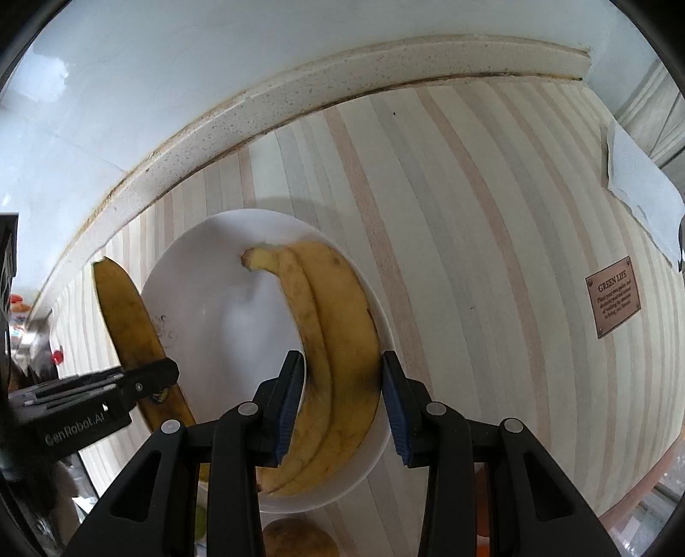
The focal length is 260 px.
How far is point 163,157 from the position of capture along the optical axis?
7.00 inches

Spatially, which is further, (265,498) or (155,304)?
(155,304)

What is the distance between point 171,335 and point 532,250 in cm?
28.0

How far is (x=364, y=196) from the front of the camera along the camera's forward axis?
0.175 m

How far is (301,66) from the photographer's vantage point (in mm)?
152

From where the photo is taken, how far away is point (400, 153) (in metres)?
0.173

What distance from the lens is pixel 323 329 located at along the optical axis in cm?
12.2

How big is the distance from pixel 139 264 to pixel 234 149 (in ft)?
0.503

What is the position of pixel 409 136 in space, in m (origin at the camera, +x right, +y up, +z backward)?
(0.053, 0.117, -0.172)

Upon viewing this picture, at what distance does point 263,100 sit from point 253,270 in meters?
0.140

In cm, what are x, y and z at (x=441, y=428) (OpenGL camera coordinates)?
(3.0, -4.1, -6.7)

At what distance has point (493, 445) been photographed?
61 millimetres

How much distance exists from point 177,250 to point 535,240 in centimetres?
26.0

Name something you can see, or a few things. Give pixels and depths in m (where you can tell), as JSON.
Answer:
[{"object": "brown label", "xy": [612, 300]}, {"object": "plate", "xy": [213, 309], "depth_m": 0.182}, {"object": "striped tablecloth", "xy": [492, 256], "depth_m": 0.153}]

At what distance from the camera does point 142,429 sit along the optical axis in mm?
201

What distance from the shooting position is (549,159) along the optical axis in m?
0.147

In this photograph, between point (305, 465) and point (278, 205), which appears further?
point (278, 205)

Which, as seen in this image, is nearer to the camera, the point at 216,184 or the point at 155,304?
the point at 155,304
